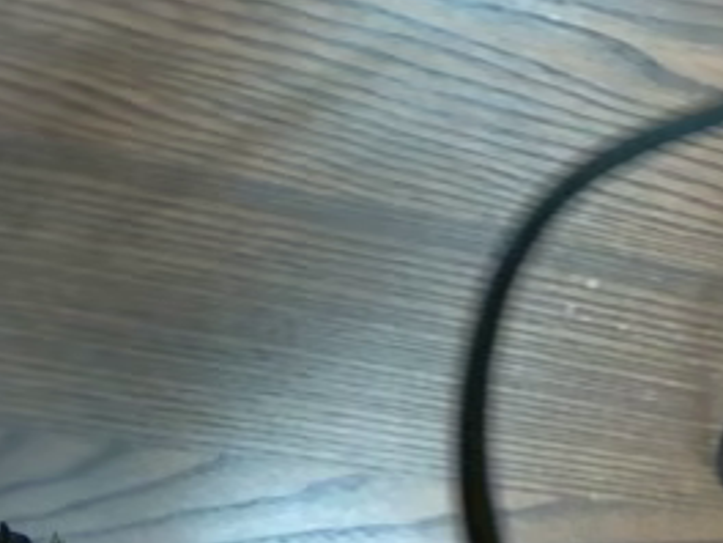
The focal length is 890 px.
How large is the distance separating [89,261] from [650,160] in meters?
0.178

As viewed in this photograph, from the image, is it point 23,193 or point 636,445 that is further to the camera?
point 636,445

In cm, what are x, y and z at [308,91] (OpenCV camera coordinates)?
(-1.5, -5.4, 27.1)

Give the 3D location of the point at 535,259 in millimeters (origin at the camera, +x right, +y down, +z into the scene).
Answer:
(58, -4, 289)

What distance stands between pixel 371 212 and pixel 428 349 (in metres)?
0.050

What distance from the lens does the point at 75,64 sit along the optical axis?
266 mm

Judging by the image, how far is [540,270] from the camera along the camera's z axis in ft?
0.952

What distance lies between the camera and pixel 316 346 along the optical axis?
0.958 ft

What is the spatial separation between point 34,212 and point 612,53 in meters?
0.181

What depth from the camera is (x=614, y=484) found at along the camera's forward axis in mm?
312

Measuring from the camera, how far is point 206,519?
30.5cm

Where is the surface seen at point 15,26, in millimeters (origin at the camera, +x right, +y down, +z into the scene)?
(-95, -68, 262)

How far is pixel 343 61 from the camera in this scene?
0.884 ft

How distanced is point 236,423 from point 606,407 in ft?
0.413

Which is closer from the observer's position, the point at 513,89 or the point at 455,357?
the point at 513,89

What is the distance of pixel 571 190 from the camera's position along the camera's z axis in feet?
0.930

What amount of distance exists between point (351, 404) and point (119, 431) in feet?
0.242

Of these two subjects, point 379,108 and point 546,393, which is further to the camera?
point 546,393

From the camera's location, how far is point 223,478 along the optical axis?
302mm

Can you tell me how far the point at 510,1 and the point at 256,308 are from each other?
12.4cm

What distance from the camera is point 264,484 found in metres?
0.303
